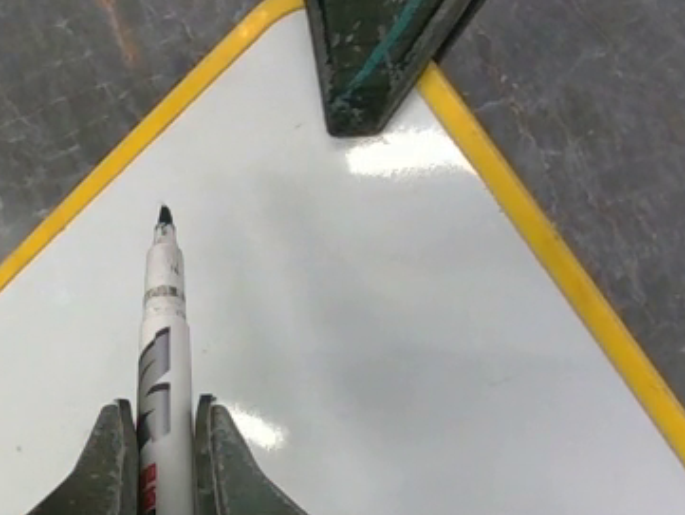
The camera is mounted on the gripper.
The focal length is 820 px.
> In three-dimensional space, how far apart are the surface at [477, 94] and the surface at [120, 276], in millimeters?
261 millimeters
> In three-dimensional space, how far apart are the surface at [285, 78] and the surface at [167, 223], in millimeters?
51 millimeters
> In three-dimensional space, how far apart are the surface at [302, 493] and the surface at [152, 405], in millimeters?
96 millimeters
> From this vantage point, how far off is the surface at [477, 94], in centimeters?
44.2 centimeters
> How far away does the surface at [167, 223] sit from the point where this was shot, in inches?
7.0 inches
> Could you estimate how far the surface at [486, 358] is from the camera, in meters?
0.196 meters
